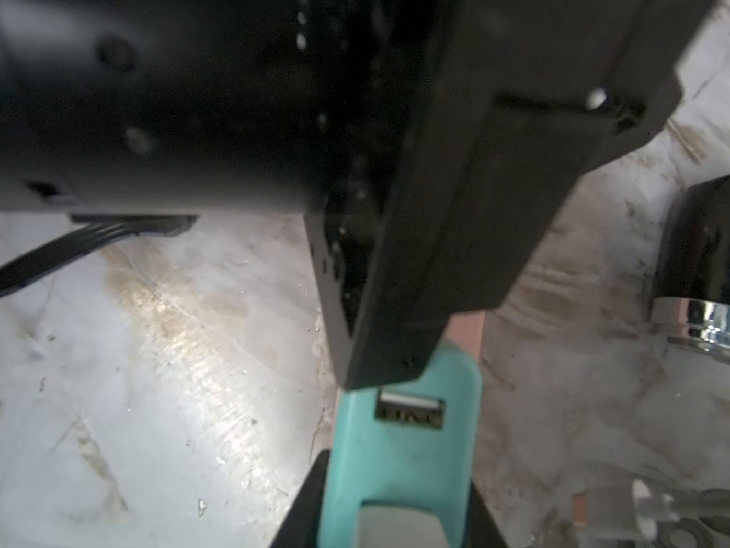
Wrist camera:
The distance between the lens and point (267,320) is 138 millimeters.
In the real scene, point (661,432) and point (651,427) are separated by 5 millimeters, point to point.
The distance of point (539,360) from point (267,320) is about 112 millimeters.
Point (662,376) and point (592,365) sit about 35 millimeters from each other.
